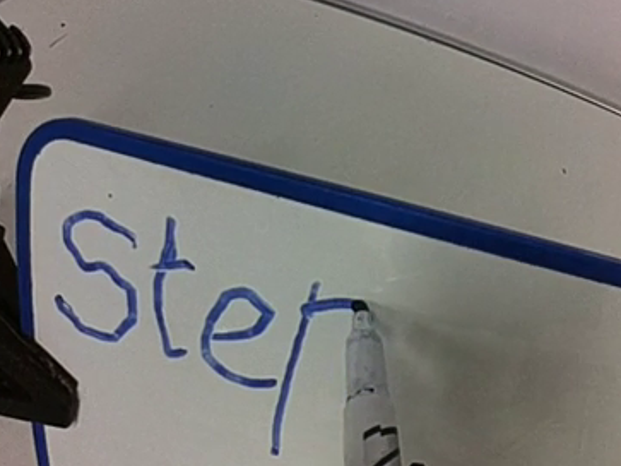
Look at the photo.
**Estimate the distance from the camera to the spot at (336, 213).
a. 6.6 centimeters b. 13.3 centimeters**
b

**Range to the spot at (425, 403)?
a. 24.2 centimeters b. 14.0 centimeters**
b

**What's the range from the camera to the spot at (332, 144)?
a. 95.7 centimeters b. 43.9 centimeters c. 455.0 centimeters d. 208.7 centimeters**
b

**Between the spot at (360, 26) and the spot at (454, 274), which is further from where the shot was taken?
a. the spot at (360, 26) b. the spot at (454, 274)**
a

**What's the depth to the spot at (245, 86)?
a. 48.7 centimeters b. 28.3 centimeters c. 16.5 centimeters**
a

